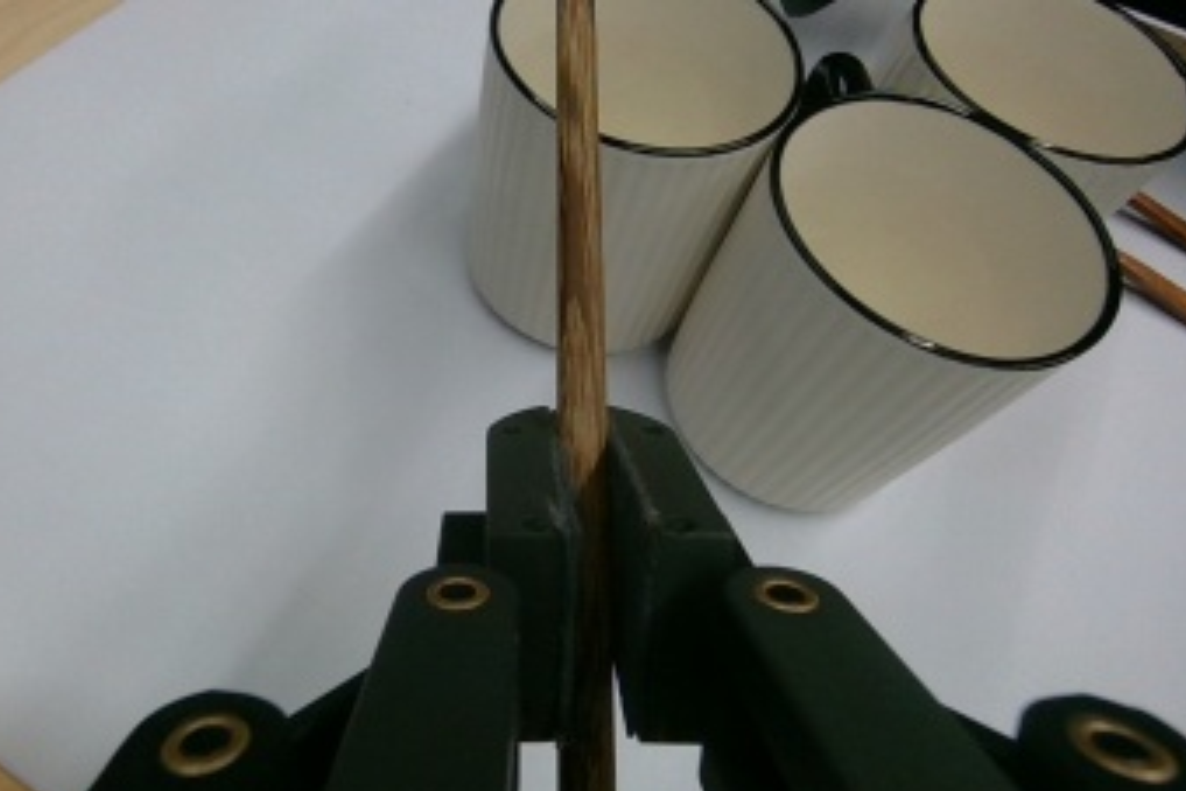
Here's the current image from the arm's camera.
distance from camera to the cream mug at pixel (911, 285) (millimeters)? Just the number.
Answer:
246
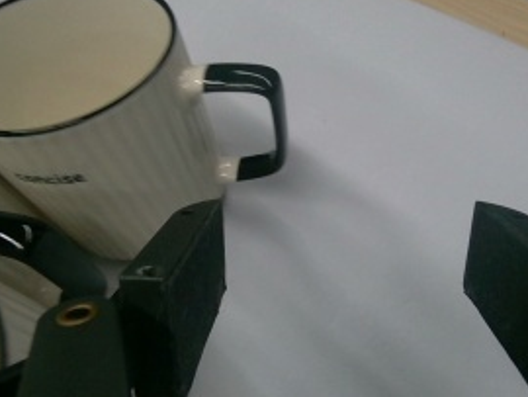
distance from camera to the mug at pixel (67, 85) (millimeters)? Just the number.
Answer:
201
